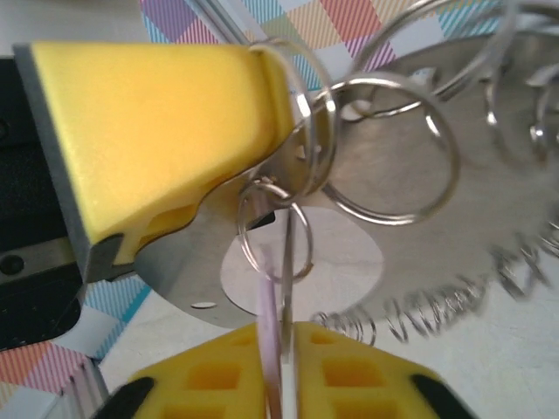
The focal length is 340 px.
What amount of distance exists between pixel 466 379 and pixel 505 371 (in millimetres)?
30

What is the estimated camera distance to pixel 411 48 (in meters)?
0.55

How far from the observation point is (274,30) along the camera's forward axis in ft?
2.27

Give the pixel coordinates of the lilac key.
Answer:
(271,349)

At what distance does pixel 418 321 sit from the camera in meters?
0.34

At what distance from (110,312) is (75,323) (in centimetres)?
57.5

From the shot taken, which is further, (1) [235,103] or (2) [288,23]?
(2) [288,23]

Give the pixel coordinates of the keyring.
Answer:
(403, 219)

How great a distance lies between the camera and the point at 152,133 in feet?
0.17

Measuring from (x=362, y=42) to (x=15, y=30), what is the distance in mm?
567

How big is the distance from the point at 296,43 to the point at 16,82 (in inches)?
26.61

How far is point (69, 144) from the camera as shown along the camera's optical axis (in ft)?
0.17

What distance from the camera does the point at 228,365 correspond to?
0.07m

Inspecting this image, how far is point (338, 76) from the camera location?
70.1 cm

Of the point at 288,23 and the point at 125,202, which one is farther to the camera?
the point at 288,23

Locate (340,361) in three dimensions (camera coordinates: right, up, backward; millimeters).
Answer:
(13, -31, -71)

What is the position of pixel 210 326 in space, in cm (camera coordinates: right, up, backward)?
(-9.7, -17.5, -51.6)

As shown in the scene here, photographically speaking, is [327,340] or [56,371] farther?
[56,371]

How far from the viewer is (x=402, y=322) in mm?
345
